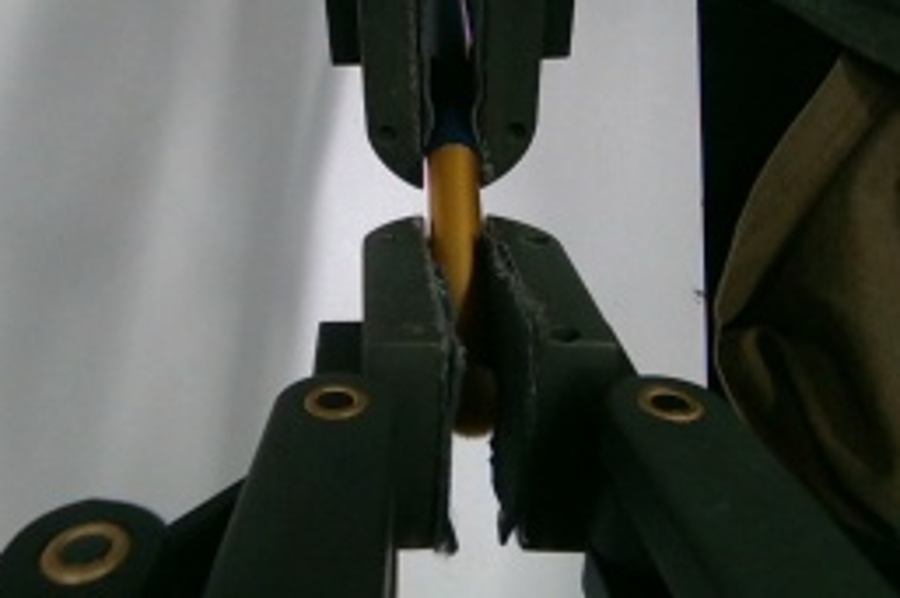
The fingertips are 9 cm off the table.
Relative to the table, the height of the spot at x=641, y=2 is 0 cm.
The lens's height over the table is 20 cm.
